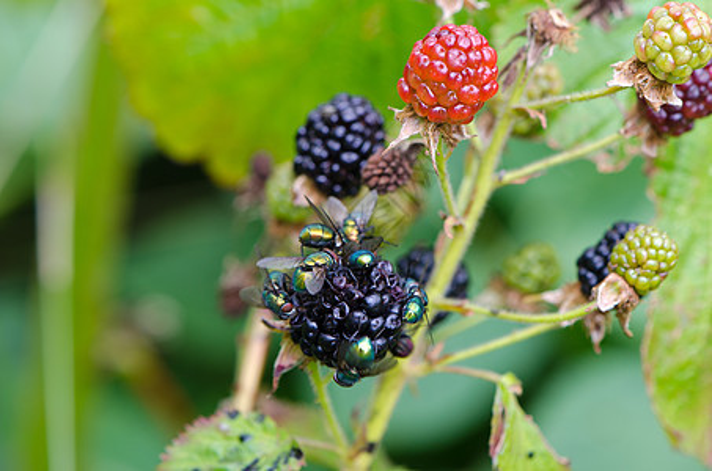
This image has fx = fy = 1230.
How far away from the viewer does the ripe black blackberry @ (338, 143) sit in inches? around 8.0 inches
what depth is the dried sepal @ (428, 132) at
(Unit: inches) around 6.9 inches
Range to the green stem @ (477, 197) in inches? around 7.8 inches
Estimate the extra distance from the camera to point (285, 66) compared with point (536, 21). (Unit: inches) around 2.6 inches
I want the one farther from the camera, point (335, 167) or point (464, 74). point (335, 167)
distance camera the thorny stem @ (514, 314)
(Unit: inches) around 7.6 inches
